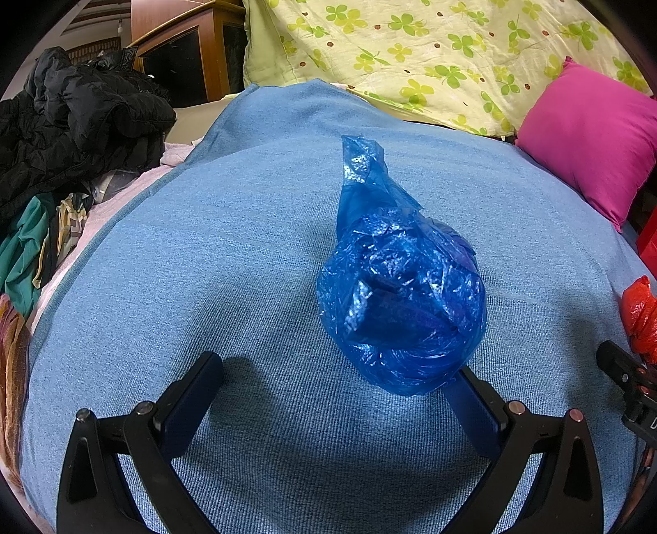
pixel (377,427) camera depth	0.089 meters
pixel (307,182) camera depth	0.231 meters
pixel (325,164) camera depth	0.262 meters
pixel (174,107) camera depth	0.605 meters
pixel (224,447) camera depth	0.083 meters
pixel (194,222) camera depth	0.195 meters
